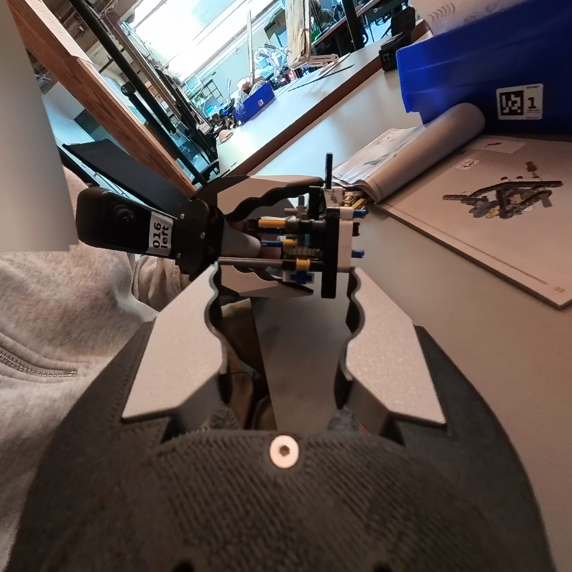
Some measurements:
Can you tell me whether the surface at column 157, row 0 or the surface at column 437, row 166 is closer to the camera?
The surface at column 437, row 166
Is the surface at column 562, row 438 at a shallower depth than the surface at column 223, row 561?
No
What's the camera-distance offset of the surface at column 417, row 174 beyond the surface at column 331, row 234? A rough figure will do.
~0.13 meters
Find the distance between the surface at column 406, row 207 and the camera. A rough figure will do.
~0.25 meters
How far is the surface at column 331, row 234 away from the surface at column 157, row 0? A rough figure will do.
~6.57 meters
